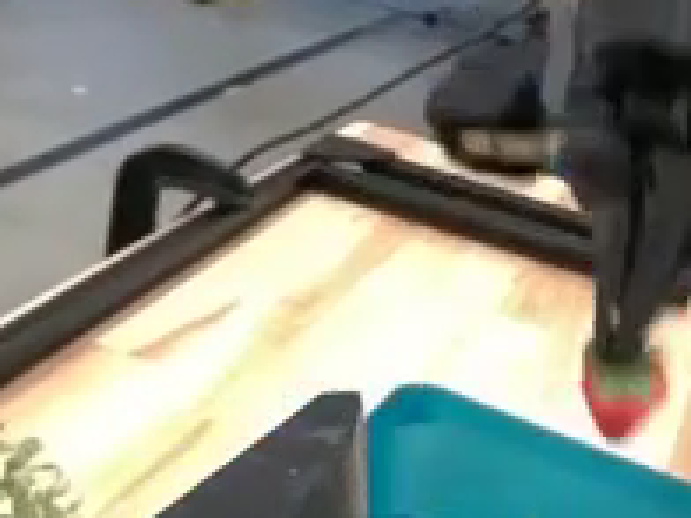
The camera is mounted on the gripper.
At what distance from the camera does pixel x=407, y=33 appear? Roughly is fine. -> Close to 4597 mm.
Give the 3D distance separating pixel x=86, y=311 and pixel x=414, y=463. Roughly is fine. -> The distance is about 224 mm.
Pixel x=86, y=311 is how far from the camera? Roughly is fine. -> Depth: 656 mm.
